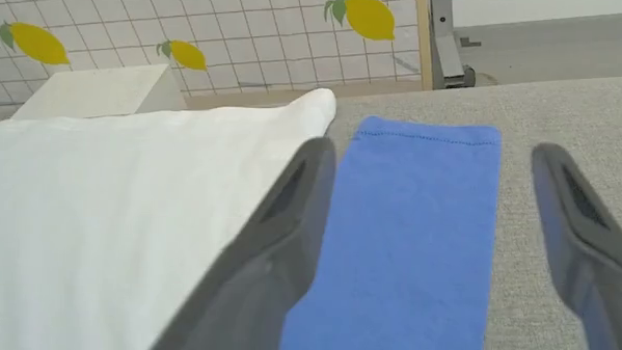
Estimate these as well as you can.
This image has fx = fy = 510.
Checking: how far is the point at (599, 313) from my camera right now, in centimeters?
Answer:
7.1 centimeters
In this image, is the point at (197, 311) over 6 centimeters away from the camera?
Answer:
yep
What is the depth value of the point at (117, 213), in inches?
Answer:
13.7 inches
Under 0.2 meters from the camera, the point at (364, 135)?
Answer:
nope
